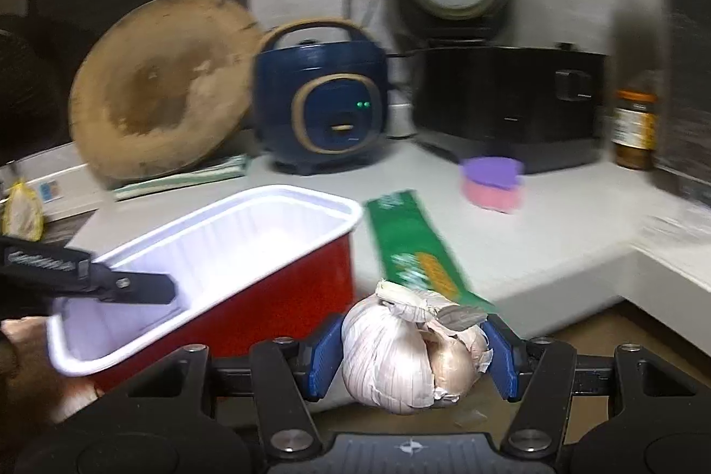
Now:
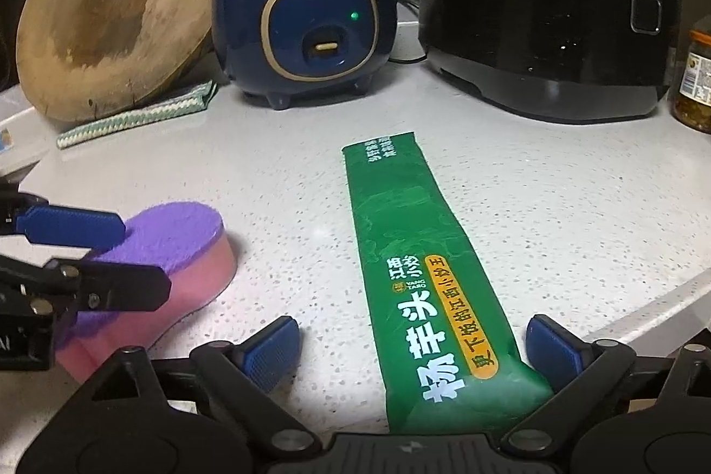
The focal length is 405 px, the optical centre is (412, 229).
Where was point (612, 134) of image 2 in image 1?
[557, 179]
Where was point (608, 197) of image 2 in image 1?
[544, 217]
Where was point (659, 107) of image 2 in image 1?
[600, 154]
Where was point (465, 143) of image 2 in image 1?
[446, 193]
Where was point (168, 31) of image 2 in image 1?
[210, 111]
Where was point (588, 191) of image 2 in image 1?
[530, 215]
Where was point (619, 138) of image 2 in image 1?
[562, 181]
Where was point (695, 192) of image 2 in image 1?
[614, 209]
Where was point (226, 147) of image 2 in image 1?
hidden
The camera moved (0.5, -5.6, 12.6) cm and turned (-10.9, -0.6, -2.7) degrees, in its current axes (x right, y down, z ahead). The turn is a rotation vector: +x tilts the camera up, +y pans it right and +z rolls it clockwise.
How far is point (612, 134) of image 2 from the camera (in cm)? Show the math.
In image 1: (557, 179)
Lens distortion: too large to triangulate
Depth by eye ≈ 34.2 cm
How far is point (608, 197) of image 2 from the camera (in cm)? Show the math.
In image 1: (544, 217)
Lens distortion: too large to triangulate
Depth by eye ≈ 24.8 cm
